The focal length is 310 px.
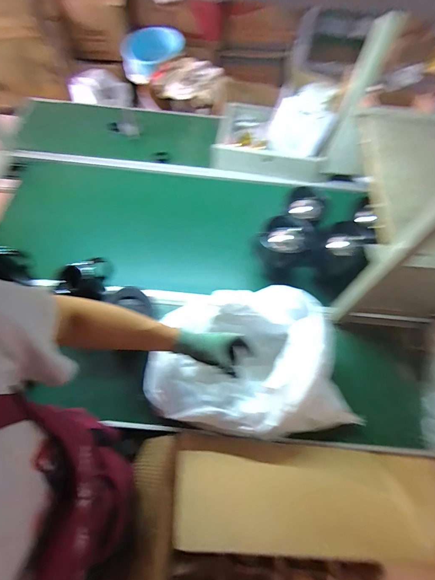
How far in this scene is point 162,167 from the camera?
1.171m

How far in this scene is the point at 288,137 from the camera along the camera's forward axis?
1.064m

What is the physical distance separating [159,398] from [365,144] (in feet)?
2.817

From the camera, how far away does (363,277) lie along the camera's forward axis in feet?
2.362

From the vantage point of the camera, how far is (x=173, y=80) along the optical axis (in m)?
1.671

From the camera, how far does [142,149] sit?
132.1cm

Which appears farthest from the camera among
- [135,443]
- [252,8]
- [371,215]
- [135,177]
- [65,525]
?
[252,8]

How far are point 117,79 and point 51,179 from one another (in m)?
1.667

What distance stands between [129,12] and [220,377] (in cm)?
250.1

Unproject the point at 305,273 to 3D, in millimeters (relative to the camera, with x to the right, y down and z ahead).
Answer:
(270, -50, 941)

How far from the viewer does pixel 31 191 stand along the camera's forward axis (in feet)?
4.083

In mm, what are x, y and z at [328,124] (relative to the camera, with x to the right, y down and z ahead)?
(370, -549, 1008)

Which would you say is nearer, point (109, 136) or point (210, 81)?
point (109, 136)

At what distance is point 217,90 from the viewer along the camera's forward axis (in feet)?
5.487

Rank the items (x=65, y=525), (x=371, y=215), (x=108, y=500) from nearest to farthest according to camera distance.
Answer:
(x=65, y=525) → (x=108, y=500) → (x=371, y=215)

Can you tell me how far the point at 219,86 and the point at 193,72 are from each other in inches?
6.31

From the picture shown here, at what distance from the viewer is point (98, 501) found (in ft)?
1.483

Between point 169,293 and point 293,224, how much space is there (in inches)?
16.31

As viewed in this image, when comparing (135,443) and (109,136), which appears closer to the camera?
(135,443)

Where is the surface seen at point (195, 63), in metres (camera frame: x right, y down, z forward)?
(-0.124, -1.304, 1.731)

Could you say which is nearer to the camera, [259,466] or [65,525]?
[65,525]

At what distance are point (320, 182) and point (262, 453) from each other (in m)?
0.987

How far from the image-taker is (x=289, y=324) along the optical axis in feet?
2.386
